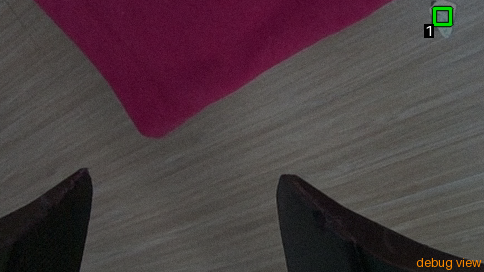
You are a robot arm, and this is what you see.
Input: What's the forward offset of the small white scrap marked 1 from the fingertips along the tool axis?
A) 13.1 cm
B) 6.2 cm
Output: B)
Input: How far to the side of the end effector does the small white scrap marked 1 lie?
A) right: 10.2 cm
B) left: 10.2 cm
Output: A)
